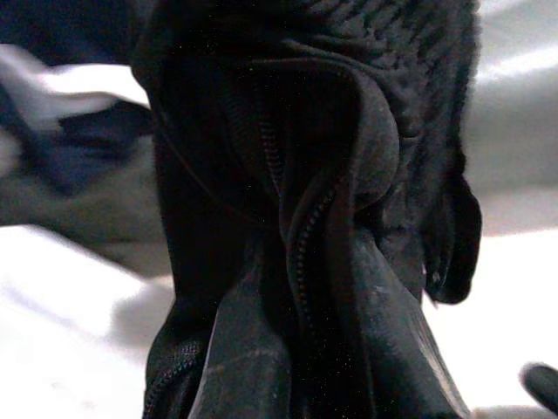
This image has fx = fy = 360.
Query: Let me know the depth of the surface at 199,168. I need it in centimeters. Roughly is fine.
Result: I'd say 8 centimetres.
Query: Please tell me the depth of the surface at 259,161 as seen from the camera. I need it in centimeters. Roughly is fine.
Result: About 8 centimetres from the camera.
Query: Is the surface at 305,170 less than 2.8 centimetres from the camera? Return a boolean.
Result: false
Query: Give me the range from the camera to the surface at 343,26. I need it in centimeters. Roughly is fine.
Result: I'd say 7 centimetres.
